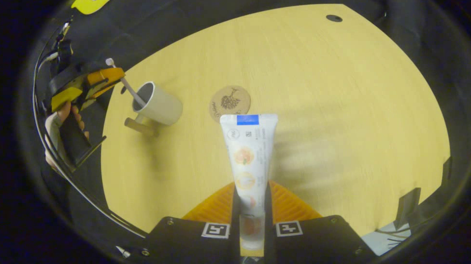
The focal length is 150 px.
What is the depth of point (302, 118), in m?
0.274
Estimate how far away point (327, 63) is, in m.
0.301
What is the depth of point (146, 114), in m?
0.278
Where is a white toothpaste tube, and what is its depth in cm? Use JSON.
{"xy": [249, 130], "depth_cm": 10.3}
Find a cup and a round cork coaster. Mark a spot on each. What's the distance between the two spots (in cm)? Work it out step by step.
Cup: pixel (163, 107), depth ≈ 30.3 cm
Round cork coaster: pixel (229, 102), depth ≈ 33.1 cm
Difference in the image plane ≈ 14.7 cm
Depth difference = 33.1 − 30.3 = 2.8 cm
Total distance = √(difference in the image plane² + depth difference²) = √(14.7² + 2.8²) = 15.0 cm
